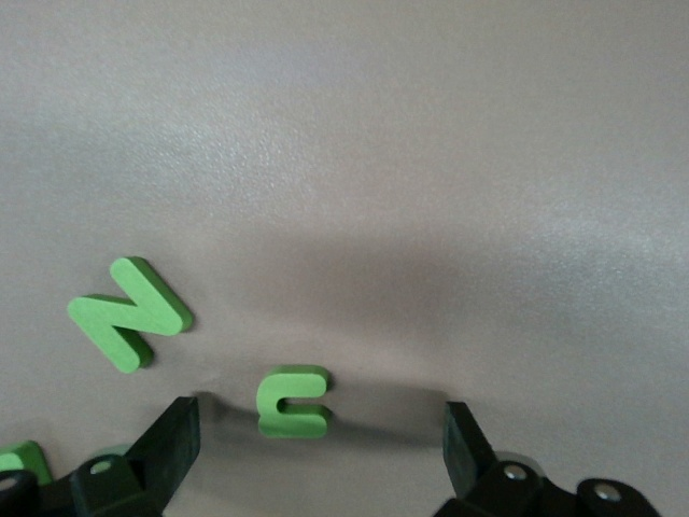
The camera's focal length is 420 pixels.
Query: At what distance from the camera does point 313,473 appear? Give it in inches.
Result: Around 6.0 inches
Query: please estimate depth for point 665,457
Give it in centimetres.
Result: Around 15.0 centimetres
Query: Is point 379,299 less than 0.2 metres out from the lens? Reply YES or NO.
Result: YES
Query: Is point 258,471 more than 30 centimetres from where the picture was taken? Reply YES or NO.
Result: NO
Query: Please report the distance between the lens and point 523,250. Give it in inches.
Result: Around 5.6 inches
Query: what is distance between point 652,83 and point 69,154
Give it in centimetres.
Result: Around 19.5 centimetres
